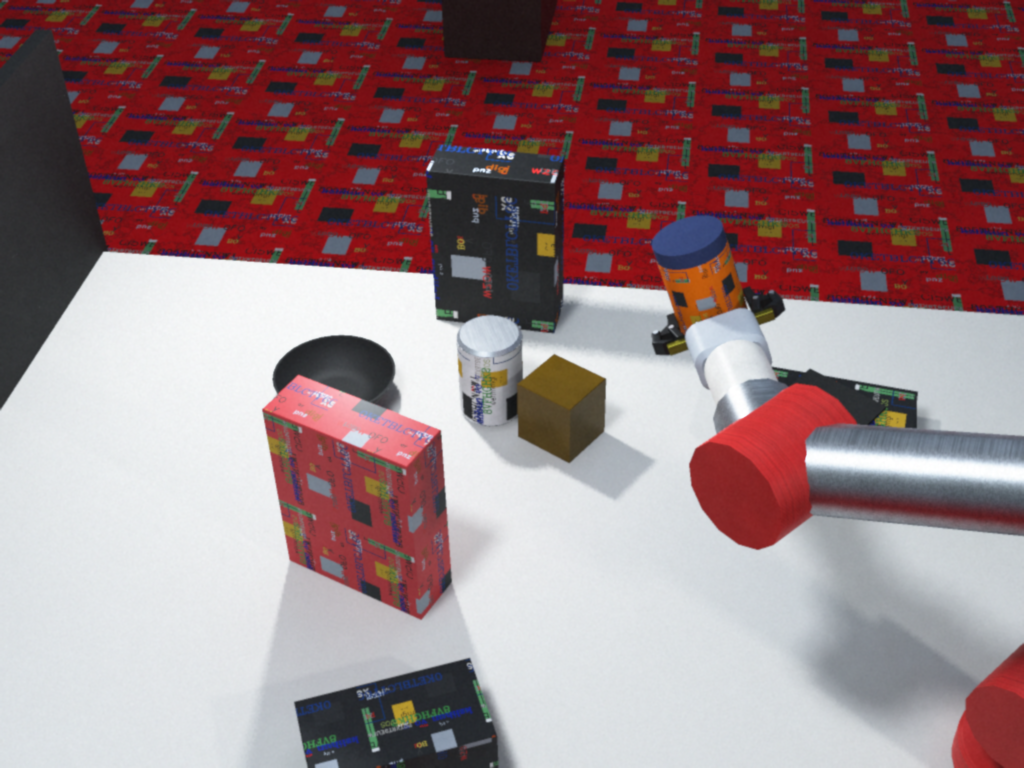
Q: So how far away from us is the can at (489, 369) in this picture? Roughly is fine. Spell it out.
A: One hundred fifty centimetres
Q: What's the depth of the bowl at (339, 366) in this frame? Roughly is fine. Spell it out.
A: One hundred sixty-three centimetres
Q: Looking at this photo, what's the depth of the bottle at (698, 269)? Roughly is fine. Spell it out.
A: One hundred nineteen centimetres
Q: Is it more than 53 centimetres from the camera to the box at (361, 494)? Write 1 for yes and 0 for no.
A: 1
